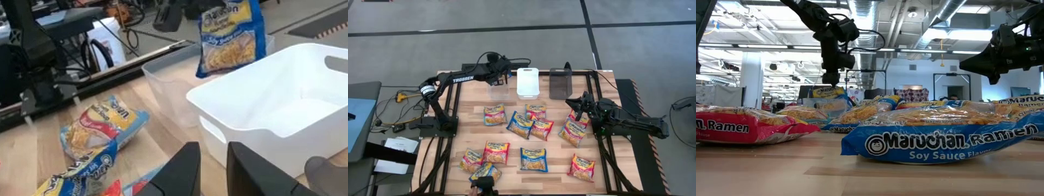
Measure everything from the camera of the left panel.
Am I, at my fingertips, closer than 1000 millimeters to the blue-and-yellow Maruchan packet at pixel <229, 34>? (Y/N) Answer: Y
